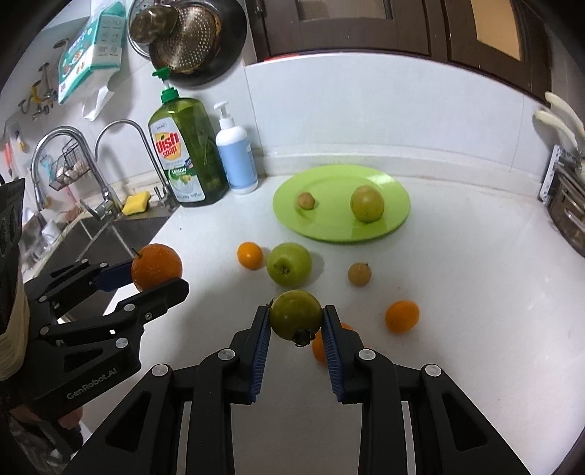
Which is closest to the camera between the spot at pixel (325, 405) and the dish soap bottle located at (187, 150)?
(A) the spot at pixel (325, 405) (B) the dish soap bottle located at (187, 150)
A
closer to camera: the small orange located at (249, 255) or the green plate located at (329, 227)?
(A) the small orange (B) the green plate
A
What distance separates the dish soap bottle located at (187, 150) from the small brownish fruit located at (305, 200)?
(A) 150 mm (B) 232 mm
B
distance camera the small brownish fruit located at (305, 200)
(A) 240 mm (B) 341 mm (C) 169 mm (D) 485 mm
B
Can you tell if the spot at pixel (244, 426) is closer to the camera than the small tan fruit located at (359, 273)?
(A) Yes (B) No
A
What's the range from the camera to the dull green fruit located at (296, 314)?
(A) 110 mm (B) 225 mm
A
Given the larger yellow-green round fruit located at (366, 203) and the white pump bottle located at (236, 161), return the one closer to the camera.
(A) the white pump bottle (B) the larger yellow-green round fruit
B
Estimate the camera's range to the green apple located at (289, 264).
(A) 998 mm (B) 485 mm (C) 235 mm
C
